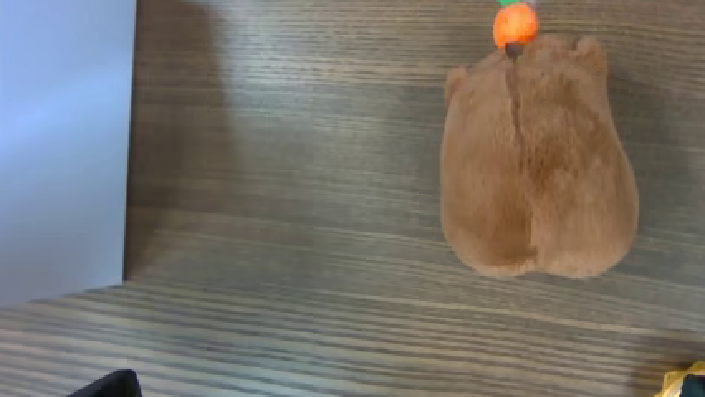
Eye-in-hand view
Q1. Need to know how much deeper the point at (164, 301) is than the point at (33, 53). I need it in inches.
A1. Around 2.5 inches deeper.

Q2. Estimate how far from the lens the point at (654, 55) is. I need it in inches.
A2. Close to 10.2 inches.

Q3. How far does the container at pixel (55, 138) lie from the point of view of this shot in inches?
A3. Somewhere near 11.6 inches.

Q4. Distance from camera: which is greater, the point at (202, 88) or the point at (545, 196)?
A4. The point at (202, 88).

